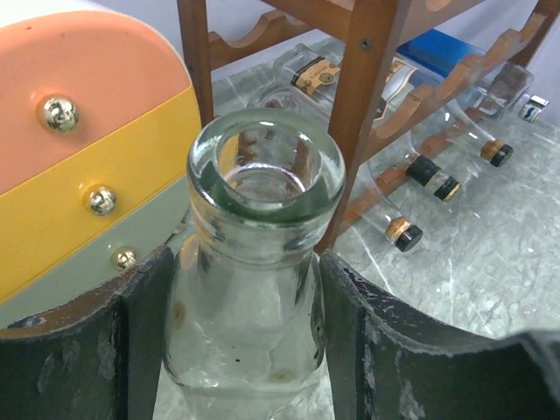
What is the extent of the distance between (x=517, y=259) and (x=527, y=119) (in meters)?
0.208

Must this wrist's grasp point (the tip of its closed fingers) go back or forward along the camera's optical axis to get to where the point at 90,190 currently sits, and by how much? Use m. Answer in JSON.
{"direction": "forward", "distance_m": 0.110}

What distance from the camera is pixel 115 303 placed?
0.088 m

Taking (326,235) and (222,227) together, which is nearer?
(222,227)

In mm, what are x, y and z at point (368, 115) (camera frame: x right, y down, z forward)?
(63, -67, 273)

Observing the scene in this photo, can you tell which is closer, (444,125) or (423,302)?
(423,302)

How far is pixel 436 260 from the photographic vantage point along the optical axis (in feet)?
1.379

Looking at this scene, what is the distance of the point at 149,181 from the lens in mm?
307

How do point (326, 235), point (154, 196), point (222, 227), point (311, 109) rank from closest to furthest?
point (222, 227) → point (154, 196) → point (326, 235) → point (311, 109)

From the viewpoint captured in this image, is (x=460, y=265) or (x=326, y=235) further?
(x=460, y=265)

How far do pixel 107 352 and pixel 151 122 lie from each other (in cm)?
23.0

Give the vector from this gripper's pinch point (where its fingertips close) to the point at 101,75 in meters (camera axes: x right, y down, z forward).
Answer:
(-0.099, -0.102, 0.081)

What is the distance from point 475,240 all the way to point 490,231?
2.6 cm

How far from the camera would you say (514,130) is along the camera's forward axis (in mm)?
583

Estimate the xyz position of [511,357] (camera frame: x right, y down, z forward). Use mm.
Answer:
(24, 15, 39)

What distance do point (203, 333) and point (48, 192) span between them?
0.179 metres

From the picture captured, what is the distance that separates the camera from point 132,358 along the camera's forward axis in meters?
0.093

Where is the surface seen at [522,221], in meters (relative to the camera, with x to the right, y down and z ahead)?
(0.293, 0.014, 0.465)

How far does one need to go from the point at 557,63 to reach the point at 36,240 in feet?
2.408

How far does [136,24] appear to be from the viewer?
23.6 centimetres

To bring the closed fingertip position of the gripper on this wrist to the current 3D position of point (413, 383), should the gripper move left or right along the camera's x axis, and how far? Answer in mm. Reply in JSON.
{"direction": "right", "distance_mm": 32}

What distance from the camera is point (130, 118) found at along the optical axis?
262mm

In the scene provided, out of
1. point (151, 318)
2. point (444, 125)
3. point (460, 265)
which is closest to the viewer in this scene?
point (151, 318)

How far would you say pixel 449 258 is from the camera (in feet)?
1.387

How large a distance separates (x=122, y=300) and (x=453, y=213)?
451mm

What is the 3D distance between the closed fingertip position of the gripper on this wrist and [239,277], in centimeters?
4.3

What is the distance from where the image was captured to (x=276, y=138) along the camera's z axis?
0.103m
